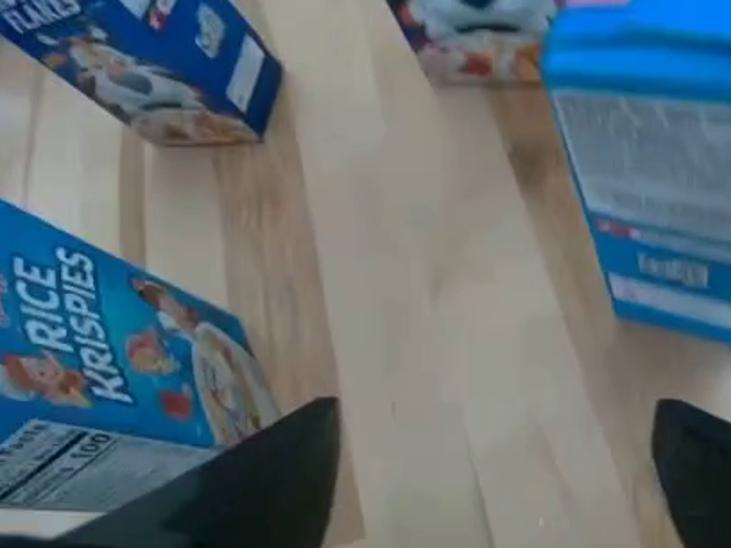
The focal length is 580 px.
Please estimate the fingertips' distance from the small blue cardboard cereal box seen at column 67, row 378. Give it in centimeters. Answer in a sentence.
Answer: The gap between the jaw tips and the small blue cardboard cereal box seen at column 67, row 378 is about 11.0 cm.
